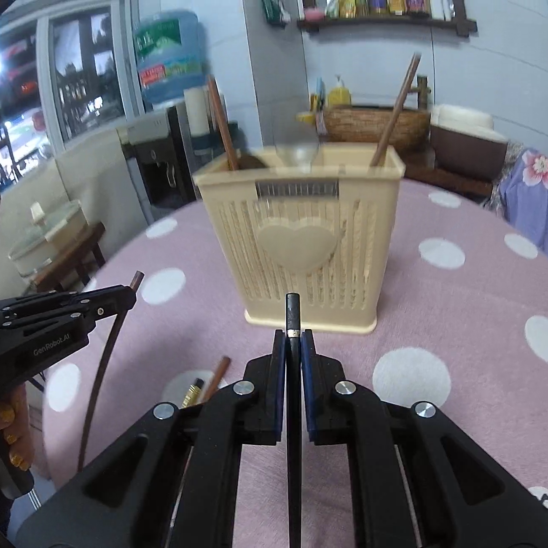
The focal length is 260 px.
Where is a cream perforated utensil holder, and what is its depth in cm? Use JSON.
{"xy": [311, 232], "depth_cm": 17.2}
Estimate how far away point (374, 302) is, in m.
0.211
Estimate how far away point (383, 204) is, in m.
0.148
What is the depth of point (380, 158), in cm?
18.1
